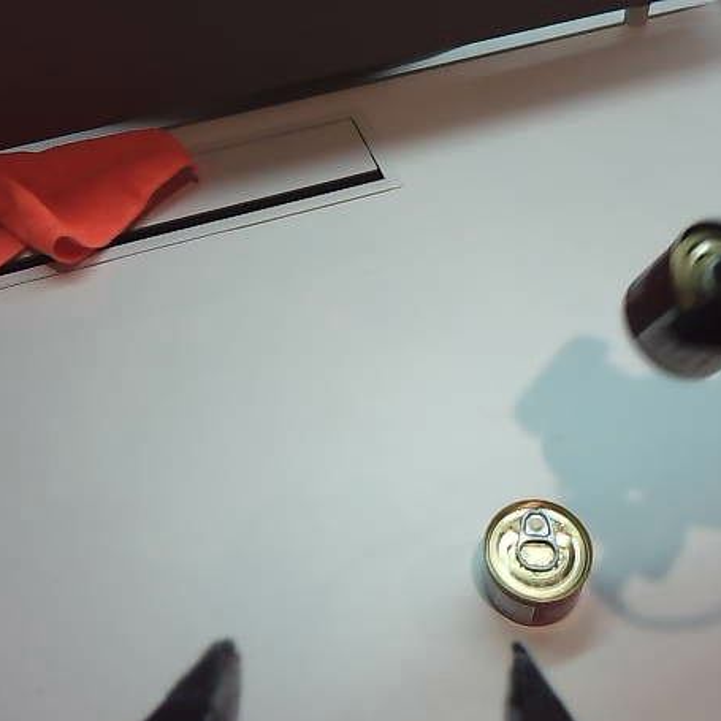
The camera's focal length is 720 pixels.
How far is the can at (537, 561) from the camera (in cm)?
35.4
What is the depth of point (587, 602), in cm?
38.0
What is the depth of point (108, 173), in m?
0.58
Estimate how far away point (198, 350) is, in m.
0.49
